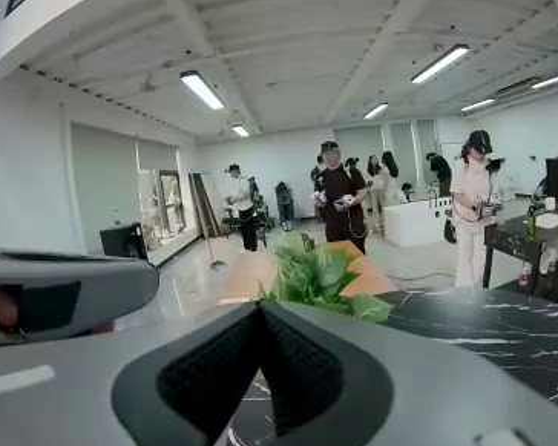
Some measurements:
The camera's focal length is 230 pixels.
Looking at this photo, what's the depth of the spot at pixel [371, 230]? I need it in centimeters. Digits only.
460.5
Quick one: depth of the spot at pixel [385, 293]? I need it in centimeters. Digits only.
70.4
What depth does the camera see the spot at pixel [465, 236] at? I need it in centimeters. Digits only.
176.6
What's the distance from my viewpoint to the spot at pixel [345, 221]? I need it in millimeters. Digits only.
2254
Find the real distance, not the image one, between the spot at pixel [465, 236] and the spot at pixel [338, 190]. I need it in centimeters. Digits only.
123.9
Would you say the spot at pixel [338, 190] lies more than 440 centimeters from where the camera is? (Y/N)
N
